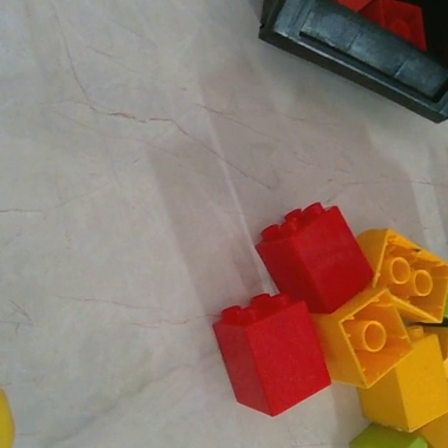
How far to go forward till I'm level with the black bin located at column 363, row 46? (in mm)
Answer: ~173 millimetres
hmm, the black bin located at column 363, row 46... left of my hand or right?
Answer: Right
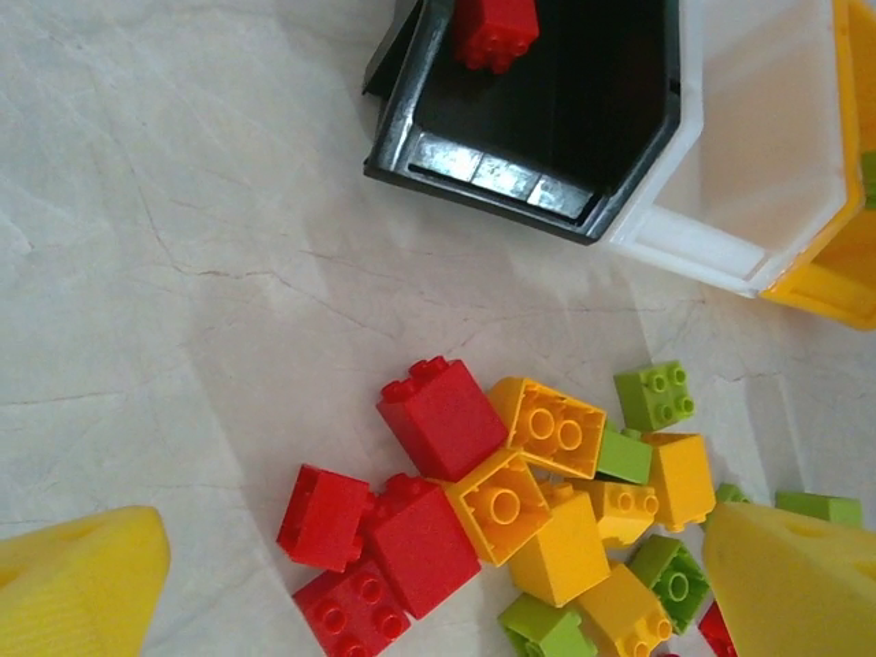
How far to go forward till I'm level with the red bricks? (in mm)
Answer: ~78 millimetres
